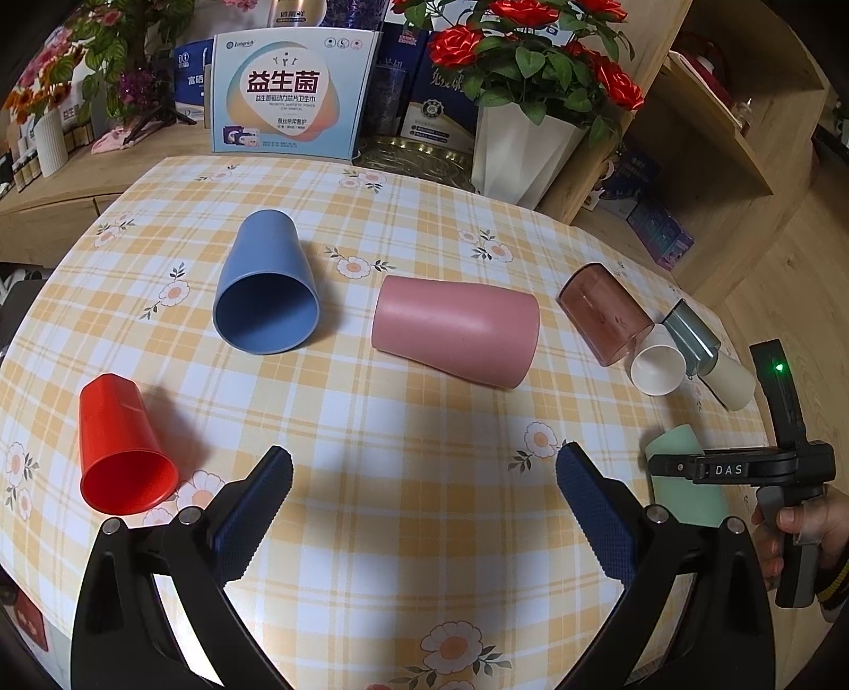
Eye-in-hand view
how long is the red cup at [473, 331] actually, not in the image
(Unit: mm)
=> ~103 millimeters
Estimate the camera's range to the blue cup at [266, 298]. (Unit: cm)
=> ~22.8 centimeters
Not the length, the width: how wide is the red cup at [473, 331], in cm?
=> ~6.1 centimeters
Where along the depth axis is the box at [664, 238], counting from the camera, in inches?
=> ~22.9 inches
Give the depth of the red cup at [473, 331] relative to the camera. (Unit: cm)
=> ~20.1 centimeters
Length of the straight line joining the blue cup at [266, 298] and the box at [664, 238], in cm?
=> ~81.1 centimeters
